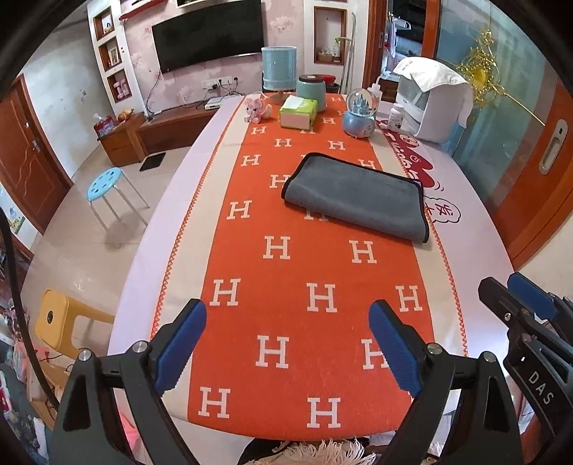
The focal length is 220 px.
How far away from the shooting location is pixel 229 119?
0.705m

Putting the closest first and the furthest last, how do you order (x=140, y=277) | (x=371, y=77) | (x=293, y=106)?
(x=140, y=277)
(x=293, y=106)
(x=371, y=77)

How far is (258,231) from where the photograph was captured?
0.402m

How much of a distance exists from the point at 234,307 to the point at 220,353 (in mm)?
75

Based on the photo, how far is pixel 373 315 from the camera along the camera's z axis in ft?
0.357

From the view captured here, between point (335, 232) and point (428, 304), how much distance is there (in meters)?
0.214

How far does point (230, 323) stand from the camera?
0.305 metres

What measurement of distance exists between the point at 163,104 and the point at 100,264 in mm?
1868

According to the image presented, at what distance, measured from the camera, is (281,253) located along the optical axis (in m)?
0.373

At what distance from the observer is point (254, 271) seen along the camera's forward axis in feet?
1.166

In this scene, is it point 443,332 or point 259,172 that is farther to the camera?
point 259,172

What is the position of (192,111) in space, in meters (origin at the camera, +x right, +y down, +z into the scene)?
(-0.922, -1.295, 1.770)

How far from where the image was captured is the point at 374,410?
0.220 metres

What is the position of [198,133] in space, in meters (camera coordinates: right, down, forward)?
(-0.866, -1.088, 1.887)

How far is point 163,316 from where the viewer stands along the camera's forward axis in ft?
1.013

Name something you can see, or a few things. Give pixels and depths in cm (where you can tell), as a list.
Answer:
- pink toy (255,109): 63.4 cm
- teal jar (311,91): 63.0 cm
- grey towel (355,195): 43.3 cm
- orange H-pattern table runner (287,272): 35.3 cm
- yellow stool (54,318)
- blue stool (107,182): 103.4 cm

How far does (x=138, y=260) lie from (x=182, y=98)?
2.363 meters

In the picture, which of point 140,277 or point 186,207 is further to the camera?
point 186,207
